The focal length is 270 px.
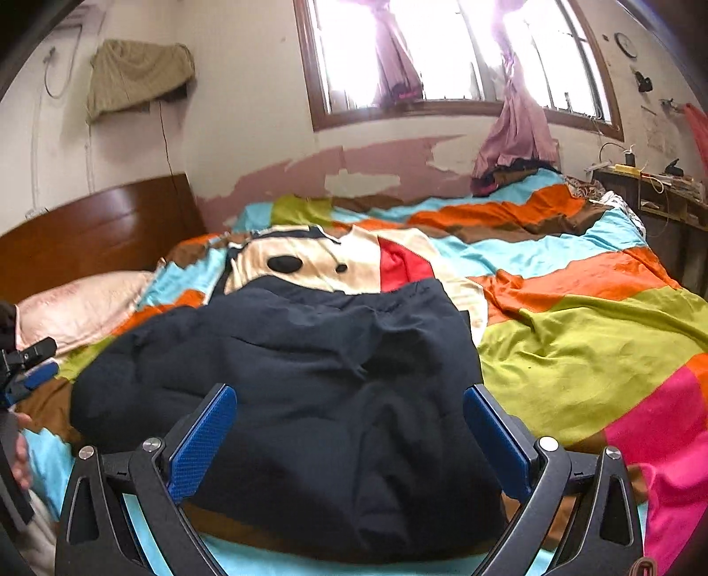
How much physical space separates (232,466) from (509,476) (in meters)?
0.167

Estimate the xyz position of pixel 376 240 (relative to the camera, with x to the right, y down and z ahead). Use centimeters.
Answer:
(7.4, -17.7, 70.1)

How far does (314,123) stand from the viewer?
3.757 feet

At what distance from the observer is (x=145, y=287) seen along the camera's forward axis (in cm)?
74.2

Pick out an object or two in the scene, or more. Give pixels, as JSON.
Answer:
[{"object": "window", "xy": [448, 48]}]

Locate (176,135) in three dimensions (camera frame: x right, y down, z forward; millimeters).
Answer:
(-1117, -1116, 1233)

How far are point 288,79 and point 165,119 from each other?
0.845 meters

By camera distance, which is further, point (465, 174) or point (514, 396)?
point (465, 174)

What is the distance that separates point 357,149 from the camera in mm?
1171

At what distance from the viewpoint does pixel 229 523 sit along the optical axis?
132 millimetres

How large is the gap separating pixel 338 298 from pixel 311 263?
29.1 cm

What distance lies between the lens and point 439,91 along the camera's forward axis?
3.177ft

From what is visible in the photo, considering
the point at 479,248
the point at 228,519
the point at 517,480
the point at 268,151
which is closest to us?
the point at 517,480

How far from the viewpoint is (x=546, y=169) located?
2.697 ft

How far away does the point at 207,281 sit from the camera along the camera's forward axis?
0.673 meters

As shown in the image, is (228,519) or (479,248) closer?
(228,519)

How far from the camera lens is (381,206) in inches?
42.66

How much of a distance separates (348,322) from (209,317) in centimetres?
14.6
